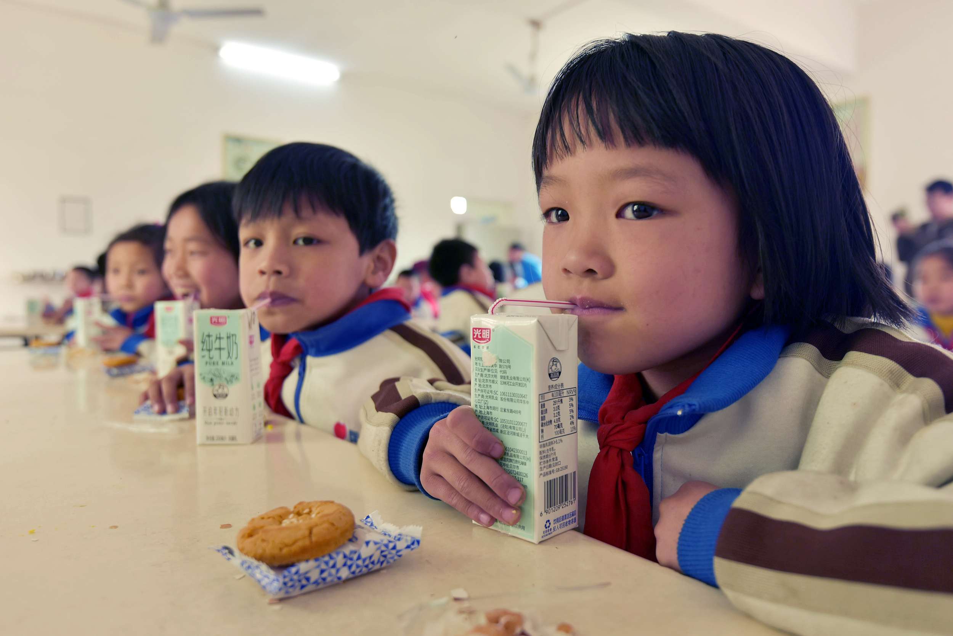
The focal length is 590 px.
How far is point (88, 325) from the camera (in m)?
2.309
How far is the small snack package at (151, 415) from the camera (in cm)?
109.2
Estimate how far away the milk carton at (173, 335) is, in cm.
142.7
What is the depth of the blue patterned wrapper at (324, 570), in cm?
44.1
